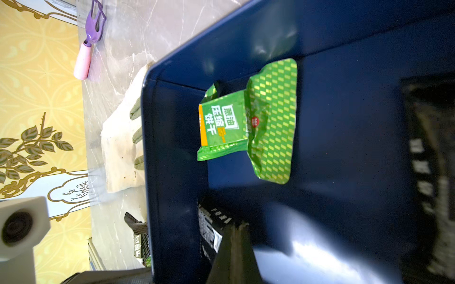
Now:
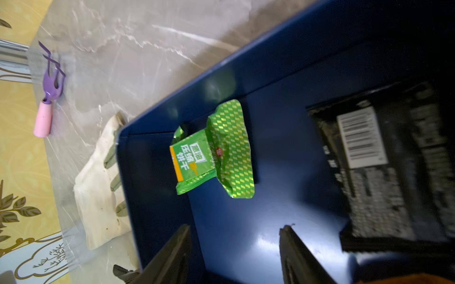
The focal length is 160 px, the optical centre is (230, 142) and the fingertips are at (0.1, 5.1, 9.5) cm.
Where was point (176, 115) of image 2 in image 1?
[211, 70]
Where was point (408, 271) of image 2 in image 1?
out of view
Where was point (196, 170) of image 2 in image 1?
[224, 137]
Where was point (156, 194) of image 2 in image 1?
[175, 155]
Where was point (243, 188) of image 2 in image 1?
[274, 170]
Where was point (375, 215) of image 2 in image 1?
out of view
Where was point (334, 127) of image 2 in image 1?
[448, 114]
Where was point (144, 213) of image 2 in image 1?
[160, 172]
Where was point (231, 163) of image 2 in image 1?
[266, 138]
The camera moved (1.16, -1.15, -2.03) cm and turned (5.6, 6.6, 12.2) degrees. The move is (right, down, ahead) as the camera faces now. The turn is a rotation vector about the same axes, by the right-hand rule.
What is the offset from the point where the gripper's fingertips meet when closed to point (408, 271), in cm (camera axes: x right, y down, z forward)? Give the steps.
Same point in image 1: out of view, so can't triangulate
Depth by eye ≈ 8.6 cm
Right of the camera ≈ 9.6 cm
Down from the camera ≈ 6.5 cm
Offset = (right, down, depth) − fingertips = (9.6, 6.5, 8.6) − (0.1, 5.1, 9.5) = (9.5, 1.4, -0.9) cm
Between the fingers? no
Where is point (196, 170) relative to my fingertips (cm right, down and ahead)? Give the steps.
Same point in image 1: (224, 137)
Lens distortion: small, but non-square pixels can throw off triangulation
Depth by eye ≈ 12.7 cm
Right of the camera = (x − centre x) × depth ÷ focal length = (196 − 230) × 12.7 ÷ 160 = -2.7 cm
Down from the camera = (y − centre y) × depth ÷ focal length = (170 − 142) × 12.7 ÷ 160 = 2.2 cm
Offset = (right, down, depth) − fingertips = (-2.7, 2.2, 12.7) − (0.1, 5.1, 9.5) = (-2.8, -2.9, 3.2) cm
Between the fingers? no
